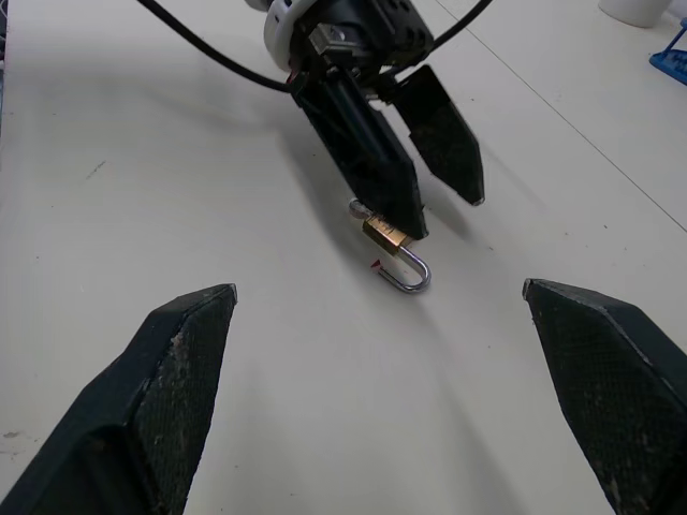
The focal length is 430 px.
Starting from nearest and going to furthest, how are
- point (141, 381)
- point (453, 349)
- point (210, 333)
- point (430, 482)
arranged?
1. point (141, 381)
2. point (210, 333)
3. point (430, 482)
4. point (453, 349)

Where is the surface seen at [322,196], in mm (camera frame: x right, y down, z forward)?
(-9, -34, 239)

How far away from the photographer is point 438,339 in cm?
19.7

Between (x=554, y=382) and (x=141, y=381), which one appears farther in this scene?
(x=554, y=382)

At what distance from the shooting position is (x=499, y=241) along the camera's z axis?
24.7 centimetres

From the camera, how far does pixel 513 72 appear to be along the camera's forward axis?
1.346ft

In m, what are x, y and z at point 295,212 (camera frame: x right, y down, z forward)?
(-0.023, -0.023, 0.228)

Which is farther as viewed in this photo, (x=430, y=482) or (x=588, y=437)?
(x=430, y=482)

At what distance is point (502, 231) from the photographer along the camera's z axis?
25.4cm

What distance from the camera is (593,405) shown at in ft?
0.247

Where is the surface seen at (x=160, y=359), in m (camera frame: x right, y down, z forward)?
(-0.028, 0.016, 0.066)

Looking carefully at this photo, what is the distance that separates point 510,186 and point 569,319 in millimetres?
223

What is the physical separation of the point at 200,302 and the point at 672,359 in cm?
8.2

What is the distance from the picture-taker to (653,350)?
2.56 inches

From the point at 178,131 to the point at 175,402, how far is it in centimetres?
21.7

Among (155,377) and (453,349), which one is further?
(453,349)

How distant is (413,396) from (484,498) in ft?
0.146

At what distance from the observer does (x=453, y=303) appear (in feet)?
0.695

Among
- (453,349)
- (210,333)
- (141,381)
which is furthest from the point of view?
(453,349)

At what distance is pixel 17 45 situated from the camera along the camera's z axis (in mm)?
271

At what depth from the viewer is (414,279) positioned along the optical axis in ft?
0.710

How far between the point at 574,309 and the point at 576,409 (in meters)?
0.019
